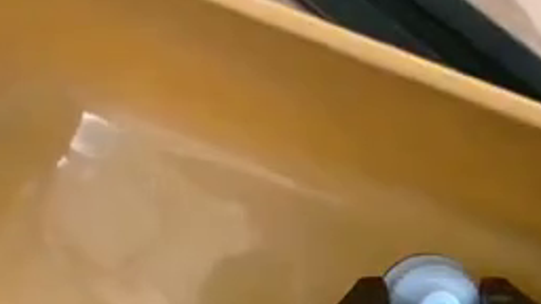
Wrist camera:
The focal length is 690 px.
| the yellow bin at (108, 186) camera depth | 16.8 cm. |
| point (339, 51)-to-point (11, 64) depth gap | 8.0 cm. |
| point (512, 222) depth from viewpoint | 14.0 cm. |
| point (41, 36) z distance from camera | 14.7 cm. |
| lens-to-point (387, 134) distance | 11.2 cm. |
